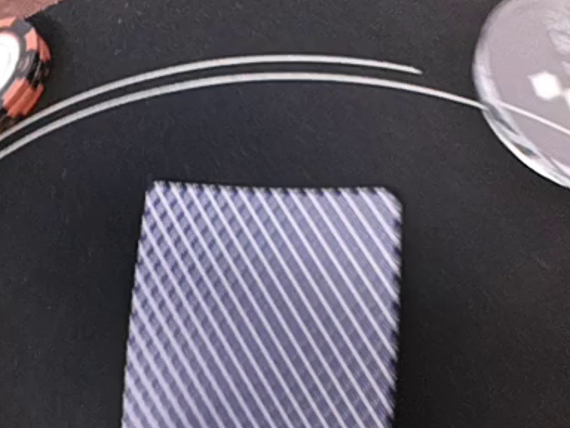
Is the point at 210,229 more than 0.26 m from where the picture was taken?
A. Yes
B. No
B
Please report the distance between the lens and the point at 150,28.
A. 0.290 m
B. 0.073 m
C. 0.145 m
C
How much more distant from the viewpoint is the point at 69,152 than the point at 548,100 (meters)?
0.020 m
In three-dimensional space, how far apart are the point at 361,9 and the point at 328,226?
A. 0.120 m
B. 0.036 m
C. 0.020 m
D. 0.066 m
D
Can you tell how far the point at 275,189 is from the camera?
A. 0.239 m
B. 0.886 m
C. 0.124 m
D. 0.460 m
C
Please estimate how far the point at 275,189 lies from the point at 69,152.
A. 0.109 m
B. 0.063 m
B
